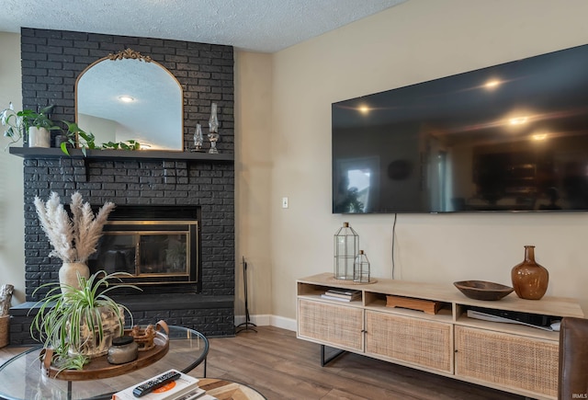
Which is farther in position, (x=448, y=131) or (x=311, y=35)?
(x=311, y=35)

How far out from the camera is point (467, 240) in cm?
229

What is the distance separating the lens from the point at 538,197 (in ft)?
6.48

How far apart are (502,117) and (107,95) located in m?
3.17

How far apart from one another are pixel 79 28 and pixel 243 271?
2.61 m

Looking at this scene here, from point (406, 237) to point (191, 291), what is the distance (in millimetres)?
2015

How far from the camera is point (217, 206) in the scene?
327 centimetres

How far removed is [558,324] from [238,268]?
249 cm

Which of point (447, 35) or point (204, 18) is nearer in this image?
point (447, 35)

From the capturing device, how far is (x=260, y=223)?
3.40 metres

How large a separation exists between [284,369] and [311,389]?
0.33 m

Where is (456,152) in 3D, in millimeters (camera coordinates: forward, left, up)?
(2250, -1054, 310)

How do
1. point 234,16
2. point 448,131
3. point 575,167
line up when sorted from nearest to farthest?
point 575,167, point 448,131, point 234,16

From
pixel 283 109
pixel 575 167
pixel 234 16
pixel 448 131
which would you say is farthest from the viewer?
pixel 283 109

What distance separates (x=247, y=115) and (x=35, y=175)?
1.94 metres

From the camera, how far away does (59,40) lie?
305cm

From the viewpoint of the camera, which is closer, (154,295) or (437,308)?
(437,308)

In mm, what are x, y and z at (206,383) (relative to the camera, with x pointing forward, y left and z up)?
(1459, 370, -774)

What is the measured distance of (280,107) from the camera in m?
3.36

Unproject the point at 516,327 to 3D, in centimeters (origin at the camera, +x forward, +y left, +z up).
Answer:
(176, -113, -65)

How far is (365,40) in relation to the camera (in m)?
2.83

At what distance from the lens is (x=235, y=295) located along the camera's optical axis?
11.0ft

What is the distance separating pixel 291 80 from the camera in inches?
130
